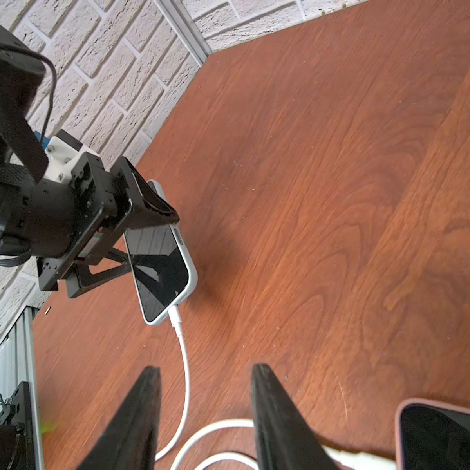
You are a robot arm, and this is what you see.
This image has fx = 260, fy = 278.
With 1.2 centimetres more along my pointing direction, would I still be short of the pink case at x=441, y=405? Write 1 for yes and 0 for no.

1

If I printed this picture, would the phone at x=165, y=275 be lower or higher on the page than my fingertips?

higher

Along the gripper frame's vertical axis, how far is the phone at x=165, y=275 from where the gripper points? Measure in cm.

6.8 centimetres down

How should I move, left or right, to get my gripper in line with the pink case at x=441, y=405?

right

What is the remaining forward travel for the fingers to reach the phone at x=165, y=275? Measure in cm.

15.6 centimetres

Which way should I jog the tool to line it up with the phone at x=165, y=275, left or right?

left

